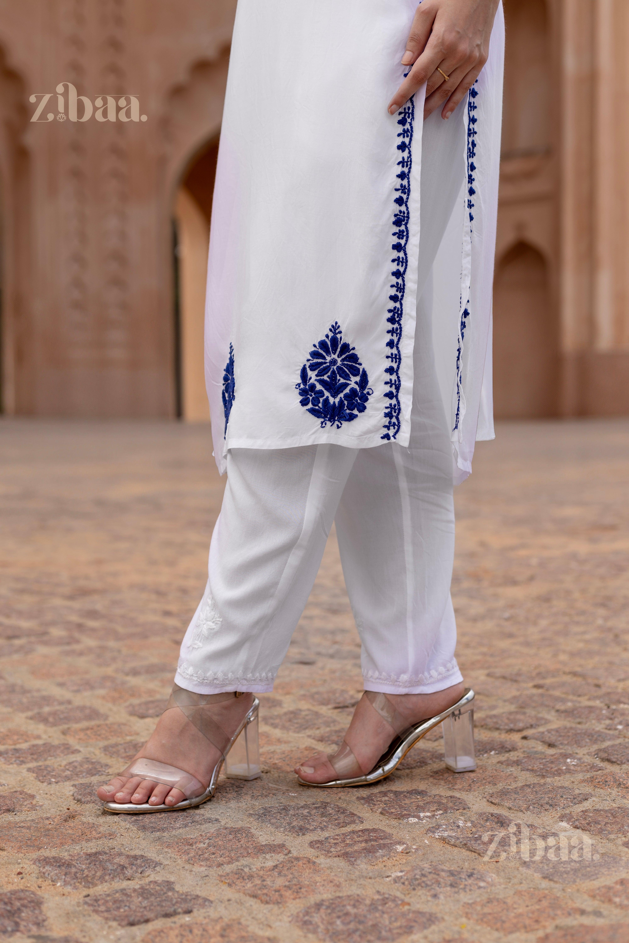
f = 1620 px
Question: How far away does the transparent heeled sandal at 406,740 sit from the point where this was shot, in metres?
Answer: 1.88 metres

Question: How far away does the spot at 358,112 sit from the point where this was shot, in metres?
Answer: 1.72 metres

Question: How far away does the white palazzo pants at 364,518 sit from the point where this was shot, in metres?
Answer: 1.90 metres

